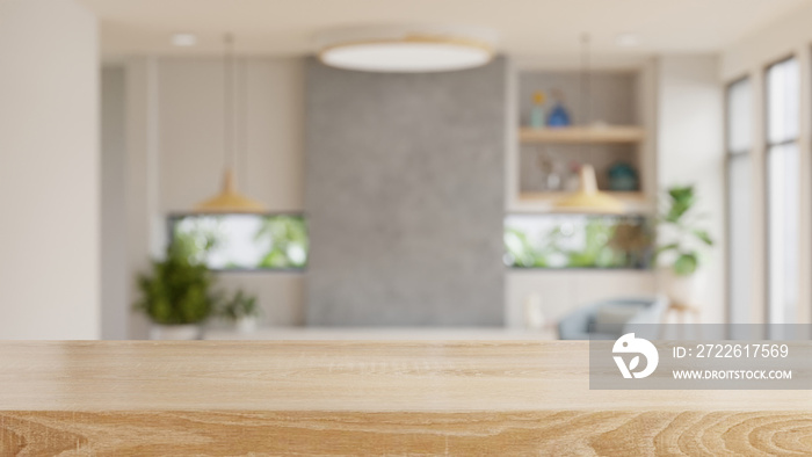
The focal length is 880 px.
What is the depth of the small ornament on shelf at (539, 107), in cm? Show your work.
Opposite edges: (539, 90), (537, 128)
Real size ≈ 32.8 cm
Size in pixels = √((539 − 537)² + (128 − 90)²) = 38 px
Depth = focal length × real size ÷ size in pixels = 880 × 32.8 ÷ 38 = 759.6 cm
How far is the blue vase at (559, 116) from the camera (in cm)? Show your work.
Opposite edges: (546, 120), (571, 120)
Real size ≈ 21.9 cm
Size in pixels = 571 − 546 = 25 px
Depth = focal length × real size ÷ size in pixels = 880 × 21.9 ÷ 25 = 770.9 cm
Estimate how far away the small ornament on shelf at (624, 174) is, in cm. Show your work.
Opposite edges: (607, 176), (638, 176)
Real size ≈ 27.4 cm
Size in pixels = 638 − 607 = 31 px
Depth = focal length × real size ÷ size in pixels = 880 × 27.4 ÷ 31 = 777.8 cm
